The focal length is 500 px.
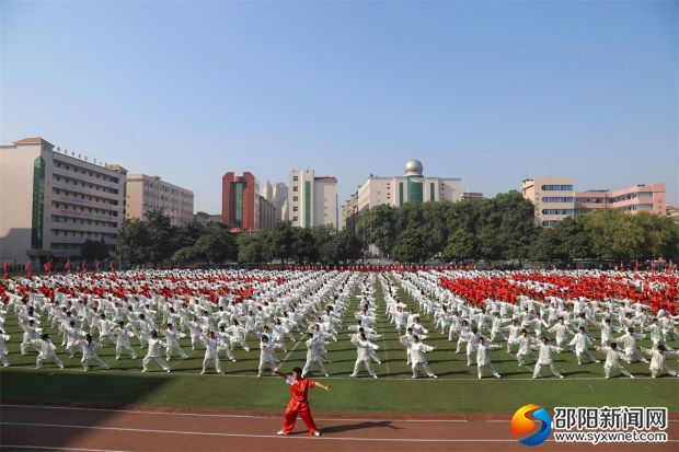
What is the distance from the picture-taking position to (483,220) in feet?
236

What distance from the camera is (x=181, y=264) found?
69125mm

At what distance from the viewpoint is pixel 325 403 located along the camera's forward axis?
1100cm

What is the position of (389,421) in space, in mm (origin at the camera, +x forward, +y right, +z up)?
(9836, 977, -3845)

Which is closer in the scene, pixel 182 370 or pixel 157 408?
pixel 157 408

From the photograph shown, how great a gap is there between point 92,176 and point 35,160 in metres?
12.7

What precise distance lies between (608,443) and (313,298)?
15.2 metres

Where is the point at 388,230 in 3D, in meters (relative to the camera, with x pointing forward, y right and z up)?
(75.81, 7.37, -0.66)

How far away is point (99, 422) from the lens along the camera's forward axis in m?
9.93

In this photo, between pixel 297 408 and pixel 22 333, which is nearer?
pixel 297 408

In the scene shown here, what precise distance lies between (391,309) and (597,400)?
10.2 metres

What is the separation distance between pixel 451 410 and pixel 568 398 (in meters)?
2.84

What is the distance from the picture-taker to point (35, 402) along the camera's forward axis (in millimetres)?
11188

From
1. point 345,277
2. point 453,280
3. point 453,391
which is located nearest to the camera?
point 453,391

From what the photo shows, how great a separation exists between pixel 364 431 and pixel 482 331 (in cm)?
1088

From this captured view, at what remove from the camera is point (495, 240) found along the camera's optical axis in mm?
62156

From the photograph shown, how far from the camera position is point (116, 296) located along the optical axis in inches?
914

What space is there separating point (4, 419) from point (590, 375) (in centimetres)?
1354

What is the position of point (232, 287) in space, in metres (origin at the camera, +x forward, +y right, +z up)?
(30.91, -6.58, -3.78)

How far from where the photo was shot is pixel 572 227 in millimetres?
59188

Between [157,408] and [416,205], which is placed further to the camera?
[416,205]

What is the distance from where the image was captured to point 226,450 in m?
8.60

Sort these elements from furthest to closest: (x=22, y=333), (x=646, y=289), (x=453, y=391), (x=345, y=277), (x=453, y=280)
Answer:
1. (x=345, y=277)
2. (x=453, y=280)
3. (x=646, y=289)
4. (x=22, y=333)
5. (x=453, y=391)
